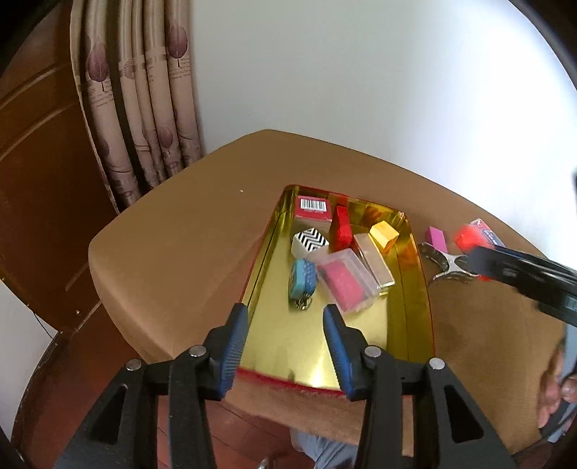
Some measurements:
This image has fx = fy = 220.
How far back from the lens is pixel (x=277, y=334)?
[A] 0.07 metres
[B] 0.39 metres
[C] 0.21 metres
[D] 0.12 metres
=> C
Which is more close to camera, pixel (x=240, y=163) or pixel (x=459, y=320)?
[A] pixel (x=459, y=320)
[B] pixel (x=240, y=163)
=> A
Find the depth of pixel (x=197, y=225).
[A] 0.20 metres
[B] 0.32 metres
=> B
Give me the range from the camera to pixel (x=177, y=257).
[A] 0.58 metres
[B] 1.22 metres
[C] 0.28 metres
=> C
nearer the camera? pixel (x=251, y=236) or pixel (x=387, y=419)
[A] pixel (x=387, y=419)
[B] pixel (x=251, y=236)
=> A
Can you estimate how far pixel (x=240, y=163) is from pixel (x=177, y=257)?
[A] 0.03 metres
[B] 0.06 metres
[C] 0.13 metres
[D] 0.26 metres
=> D
